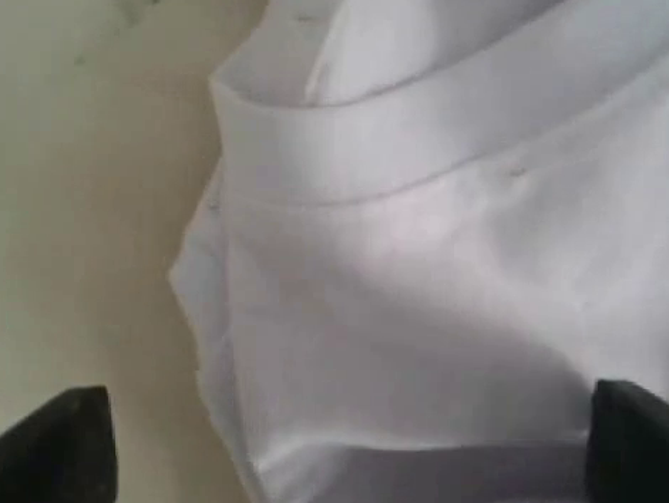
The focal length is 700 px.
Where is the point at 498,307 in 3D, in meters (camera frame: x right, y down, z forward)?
(0.032, 0.011, 0.134)

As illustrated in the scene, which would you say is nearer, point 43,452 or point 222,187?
point 43,452

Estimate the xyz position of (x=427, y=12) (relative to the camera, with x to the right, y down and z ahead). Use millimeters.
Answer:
(16, -42, 123)

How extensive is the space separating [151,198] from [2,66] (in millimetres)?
34

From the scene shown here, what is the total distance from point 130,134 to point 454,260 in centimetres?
6.6

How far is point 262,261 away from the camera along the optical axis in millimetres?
134

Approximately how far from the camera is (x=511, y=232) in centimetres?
13.2

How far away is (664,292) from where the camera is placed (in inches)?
5.45

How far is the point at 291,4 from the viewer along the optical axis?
0.121 metres

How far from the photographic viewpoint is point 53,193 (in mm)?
136

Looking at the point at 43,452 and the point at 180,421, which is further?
the point at 180,421

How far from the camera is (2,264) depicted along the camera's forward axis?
0.140 meters

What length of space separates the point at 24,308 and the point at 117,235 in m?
0.025

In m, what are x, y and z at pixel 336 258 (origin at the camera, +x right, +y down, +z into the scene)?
(0.000, 0.001, 0.130)

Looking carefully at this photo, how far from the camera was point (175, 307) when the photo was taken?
147 millimetres

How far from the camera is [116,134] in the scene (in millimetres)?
133

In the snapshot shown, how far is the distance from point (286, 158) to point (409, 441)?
0.059 m

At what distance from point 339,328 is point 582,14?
0.234ft

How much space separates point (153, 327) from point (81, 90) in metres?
0.049

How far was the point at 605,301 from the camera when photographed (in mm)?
137

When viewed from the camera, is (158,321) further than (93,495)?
Yes
